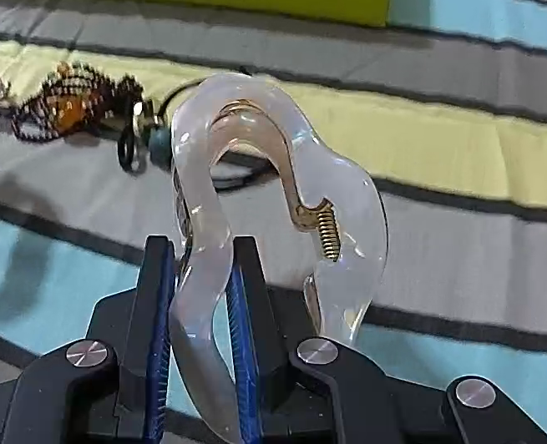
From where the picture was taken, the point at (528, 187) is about 194 mm away.
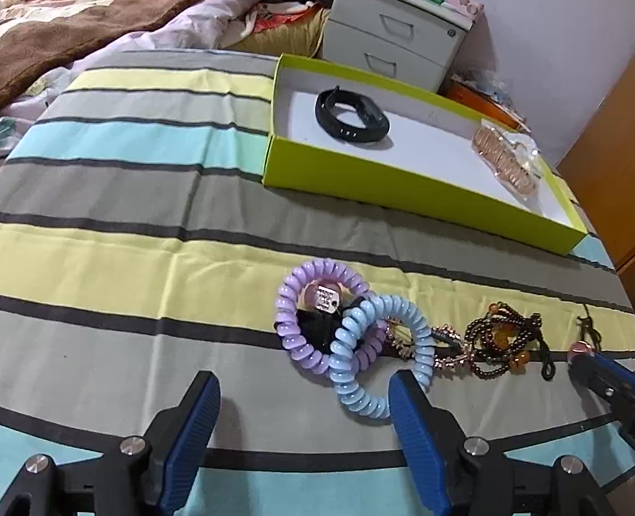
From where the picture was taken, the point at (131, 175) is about 181 mm away.
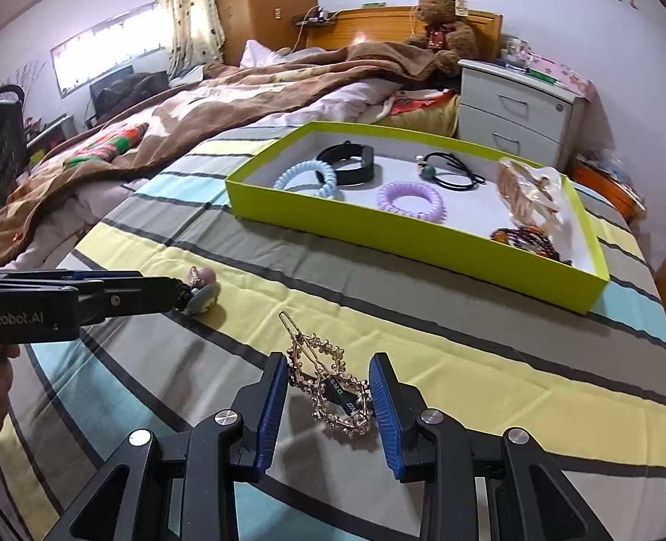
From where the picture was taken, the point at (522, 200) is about 186 mm away.
